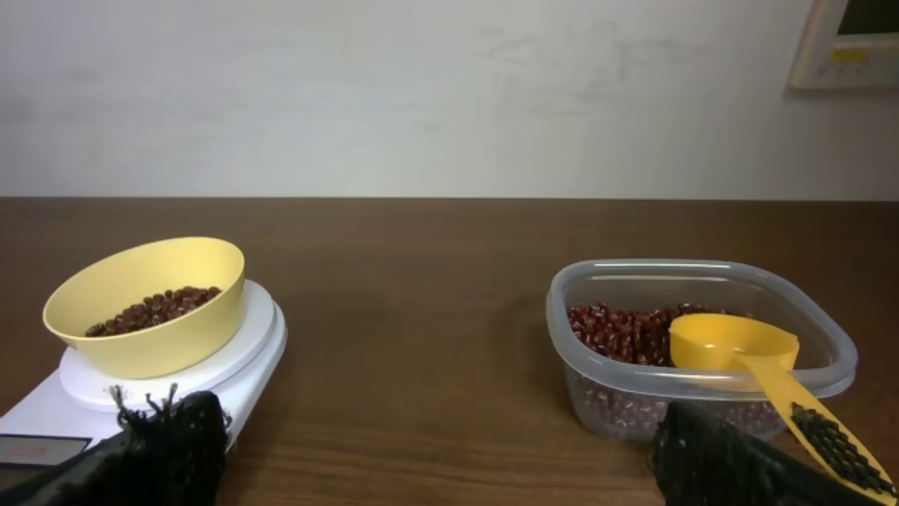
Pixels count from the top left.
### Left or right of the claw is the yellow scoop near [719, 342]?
right

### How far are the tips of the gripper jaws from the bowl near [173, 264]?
13.3 in

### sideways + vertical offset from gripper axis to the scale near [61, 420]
9.6 in to the left and 5.6 in down

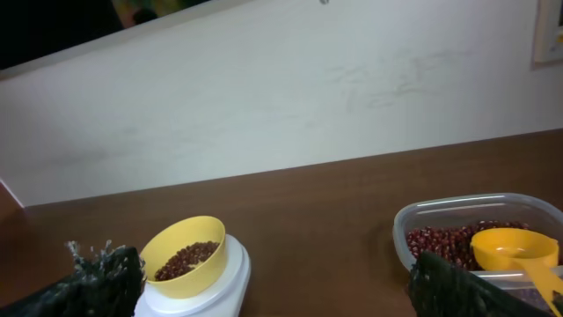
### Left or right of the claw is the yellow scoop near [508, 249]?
right

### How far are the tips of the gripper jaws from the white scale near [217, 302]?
12.1 in

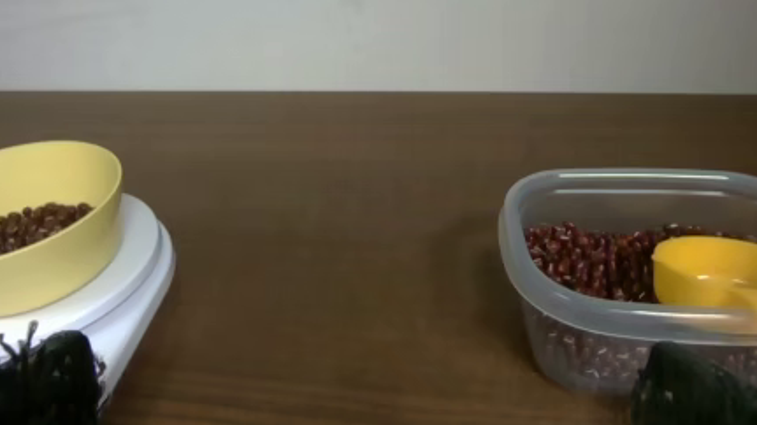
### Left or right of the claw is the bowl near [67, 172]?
left

